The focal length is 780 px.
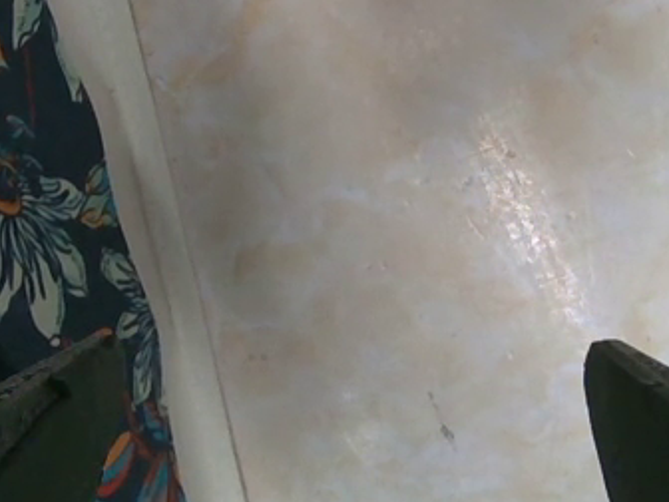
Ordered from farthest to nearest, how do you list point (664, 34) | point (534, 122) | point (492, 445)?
point (492, 445), point (534, 122), point (664, 34)

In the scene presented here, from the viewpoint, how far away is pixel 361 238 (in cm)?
27.0

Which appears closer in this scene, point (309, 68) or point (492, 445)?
point (309, 68)

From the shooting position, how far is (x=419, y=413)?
28.9 cm

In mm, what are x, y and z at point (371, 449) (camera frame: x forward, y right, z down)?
(302, 14, 76)

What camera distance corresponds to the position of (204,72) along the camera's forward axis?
0.27m

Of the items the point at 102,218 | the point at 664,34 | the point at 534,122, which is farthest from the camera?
the point at 102,218

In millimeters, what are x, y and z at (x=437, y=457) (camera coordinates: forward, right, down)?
(293, 39, 77)

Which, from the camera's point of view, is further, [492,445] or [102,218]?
[492,445]

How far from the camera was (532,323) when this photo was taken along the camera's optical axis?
0.26 meters

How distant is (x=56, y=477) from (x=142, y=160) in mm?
180

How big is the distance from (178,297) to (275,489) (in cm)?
9.1

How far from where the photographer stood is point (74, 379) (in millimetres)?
127

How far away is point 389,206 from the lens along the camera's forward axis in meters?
0.26

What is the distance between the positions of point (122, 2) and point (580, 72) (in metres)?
0.15

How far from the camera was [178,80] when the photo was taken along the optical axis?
271 mm

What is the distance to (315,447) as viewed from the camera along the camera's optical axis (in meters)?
0.31

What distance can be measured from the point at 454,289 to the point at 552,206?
0.146ft

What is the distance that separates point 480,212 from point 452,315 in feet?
0.13

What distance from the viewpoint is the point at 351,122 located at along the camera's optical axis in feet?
0.84

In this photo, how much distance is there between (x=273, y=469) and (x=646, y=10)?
0.723ft

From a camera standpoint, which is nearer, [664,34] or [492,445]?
[664,34]

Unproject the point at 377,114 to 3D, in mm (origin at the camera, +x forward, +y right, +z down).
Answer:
(252, 14, -44)
